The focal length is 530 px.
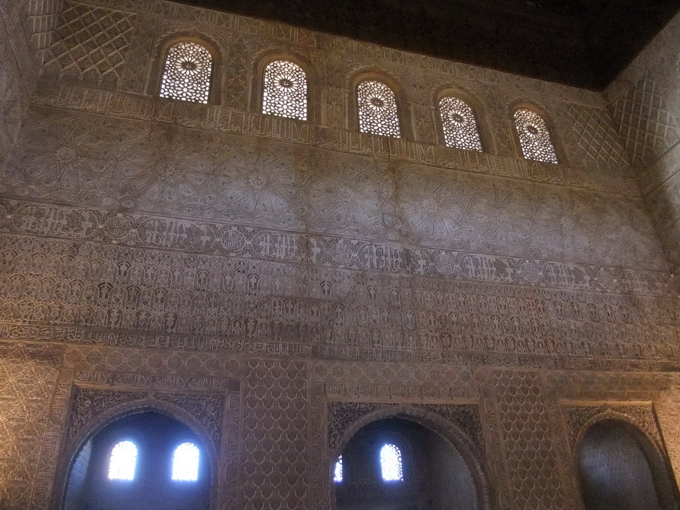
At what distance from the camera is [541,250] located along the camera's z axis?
669 cm

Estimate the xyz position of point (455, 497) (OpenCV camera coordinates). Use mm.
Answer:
(1377, 2877, 6258)

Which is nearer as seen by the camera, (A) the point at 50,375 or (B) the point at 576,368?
(A) the point at 50,375

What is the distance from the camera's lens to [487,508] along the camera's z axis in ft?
16.7

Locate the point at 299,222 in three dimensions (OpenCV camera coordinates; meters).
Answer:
(-0.45, -0.36, 5.84)

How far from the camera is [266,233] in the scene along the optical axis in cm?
568

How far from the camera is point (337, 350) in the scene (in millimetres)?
5305

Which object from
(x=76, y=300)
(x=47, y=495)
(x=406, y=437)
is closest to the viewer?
(x=47, y=495)

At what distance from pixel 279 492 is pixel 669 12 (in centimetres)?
833

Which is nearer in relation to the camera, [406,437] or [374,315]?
[374,315]

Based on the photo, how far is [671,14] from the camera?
301 inches

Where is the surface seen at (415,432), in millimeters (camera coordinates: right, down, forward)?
(1089, 2567, 7609)

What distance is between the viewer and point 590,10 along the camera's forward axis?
885cm

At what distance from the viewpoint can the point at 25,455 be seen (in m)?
4.15

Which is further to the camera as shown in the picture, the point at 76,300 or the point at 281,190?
the point at 281,190

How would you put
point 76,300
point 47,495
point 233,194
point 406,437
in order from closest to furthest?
point 47,495, point 76,300, point 233,194, point 406,437

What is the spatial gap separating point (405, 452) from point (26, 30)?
273 inches

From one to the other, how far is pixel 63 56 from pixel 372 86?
3.86m

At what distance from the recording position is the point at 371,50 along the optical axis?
7.54 metres

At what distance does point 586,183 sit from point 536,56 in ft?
8.03

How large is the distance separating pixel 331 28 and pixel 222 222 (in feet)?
11.8

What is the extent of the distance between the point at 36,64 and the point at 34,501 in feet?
14.3

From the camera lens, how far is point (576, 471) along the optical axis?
5.44m
